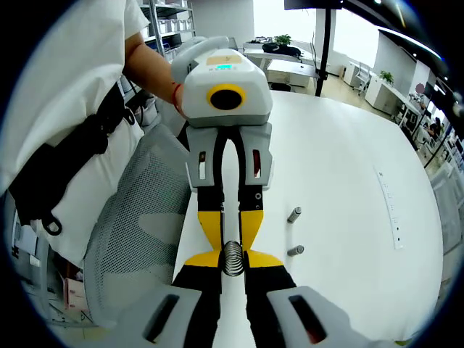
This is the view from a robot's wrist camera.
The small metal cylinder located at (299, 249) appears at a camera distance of 21.8cm.
